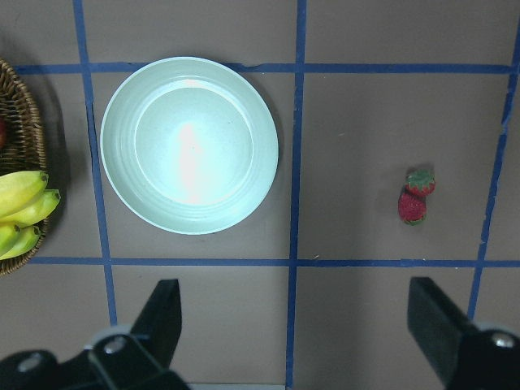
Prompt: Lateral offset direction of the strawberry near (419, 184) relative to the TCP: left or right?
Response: right

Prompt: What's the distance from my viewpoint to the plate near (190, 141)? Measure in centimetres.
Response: around 43.8 centimeters

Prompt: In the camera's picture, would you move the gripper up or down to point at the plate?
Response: up

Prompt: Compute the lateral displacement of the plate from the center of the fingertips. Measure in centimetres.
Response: 10.6 centimeters left

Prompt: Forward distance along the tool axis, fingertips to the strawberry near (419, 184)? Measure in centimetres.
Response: around 28.0 centimeters

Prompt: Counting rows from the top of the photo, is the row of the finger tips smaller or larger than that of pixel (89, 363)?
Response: smaller

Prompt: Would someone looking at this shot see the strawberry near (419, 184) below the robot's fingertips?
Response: no

